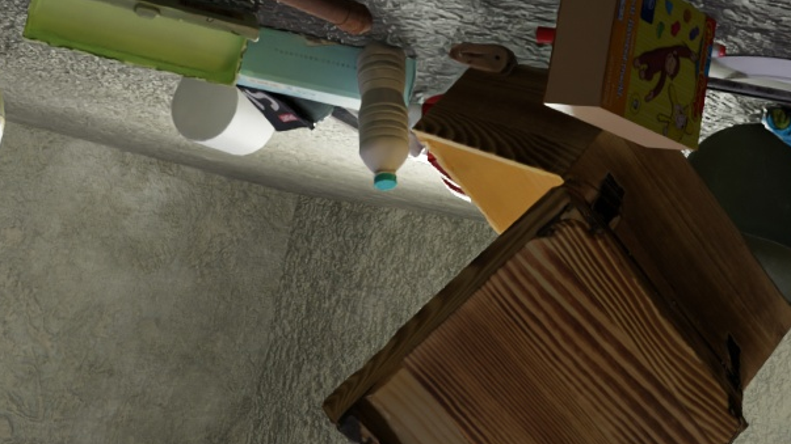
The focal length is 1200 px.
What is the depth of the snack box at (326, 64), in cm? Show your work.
Edge pixels: (242, 53), (411, 89)
Physical span parallel to the image plane ≈ 16.3 cm
Apparent span = √((411 - 242)² + (89 - 53)²) = 173 px
Distance = focal length × physical span / apparent span = 1200 × 16.3 / 173 = 113.1 cm
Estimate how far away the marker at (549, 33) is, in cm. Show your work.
Edge pixels: (533, 36), (727, 47)
Physical span parallel to the image plane ≈ 14.2 cm
Apparent span = √((727 - 533)² + (47 - 36)²) = 194 px
Distance = focal length × physical span / apparent span = 1200 × 14.2 / 194 = 87.8 cm
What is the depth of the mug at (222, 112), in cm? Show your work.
Edge pixels: (171, 99), (274, 133)
Physical span parallel to the image plane ≈ 13.0 cm
Apparent span = √((274 - 171)² + (133 - 99)²) = 108 px
Distance = focal length × physical span / apparent span = 1200 × 13.0 / 108 = 144.4 cm
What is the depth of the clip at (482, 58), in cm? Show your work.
Edge pixels: (449, 53), (516, 61)
Physical span parallel to the image plane ≈ 5.7 cm
Apparent span = √((516 - 449)² + (61 - 53)²) = 67 px
Distance = focal length × physical span / apparent span = 1200 × 5.7 / 67 = 102.1 cm
